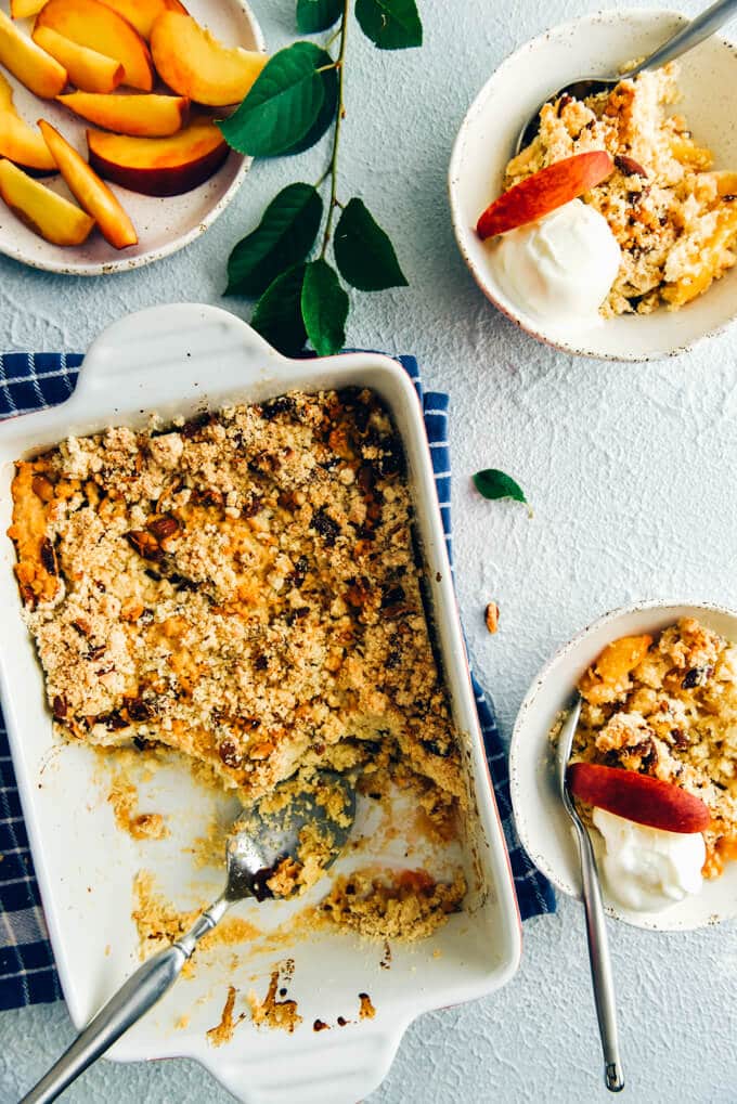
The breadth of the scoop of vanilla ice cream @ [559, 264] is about 5.3 cm.
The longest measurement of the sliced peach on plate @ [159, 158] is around 6.2 cm.
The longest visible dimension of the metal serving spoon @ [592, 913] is 17.2 cm.
